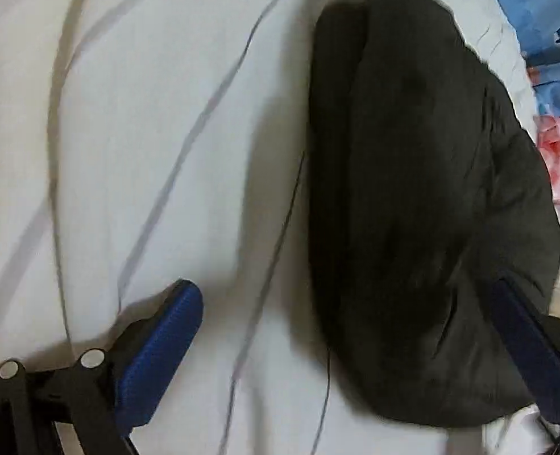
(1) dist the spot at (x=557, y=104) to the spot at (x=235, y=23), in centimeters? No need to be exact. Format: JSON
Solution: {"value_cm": 122}
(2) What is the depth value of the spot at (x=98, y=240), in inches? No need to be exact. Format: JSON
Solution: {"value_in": 4}
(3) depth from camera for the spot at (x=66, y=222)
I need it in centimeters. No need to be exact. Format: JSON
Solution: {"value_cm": 9}
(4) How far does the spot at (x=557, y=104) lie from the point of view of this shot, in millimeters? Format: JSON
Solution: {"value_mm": 855}
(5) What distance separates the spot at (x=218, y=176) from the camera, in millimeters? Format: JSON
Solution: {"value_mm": 129}
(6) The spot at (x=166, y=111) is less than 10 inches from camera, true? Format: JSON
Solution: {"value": true}
